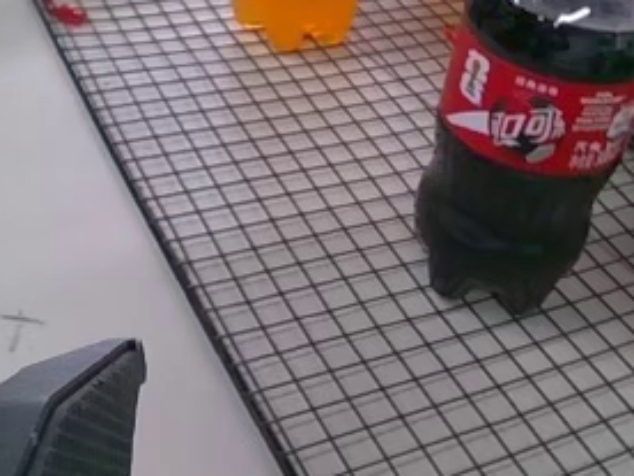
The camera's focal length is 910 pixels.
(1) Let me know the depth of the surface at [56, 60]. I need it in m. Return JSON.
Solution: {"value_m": 0.411}
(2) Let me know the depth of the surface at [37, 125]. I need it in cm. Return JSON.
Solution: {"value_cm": 37.3}
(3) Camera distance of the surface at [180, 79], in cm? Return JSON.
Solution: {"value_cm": 41.1}
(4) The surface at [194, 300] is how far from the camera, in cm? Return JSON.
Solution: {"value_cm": 30.3}
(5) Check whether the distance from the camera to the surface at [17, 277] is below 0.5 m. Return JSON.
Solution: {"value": true}
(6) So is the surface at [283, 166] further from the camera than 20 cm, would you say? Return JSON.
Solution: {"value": true}
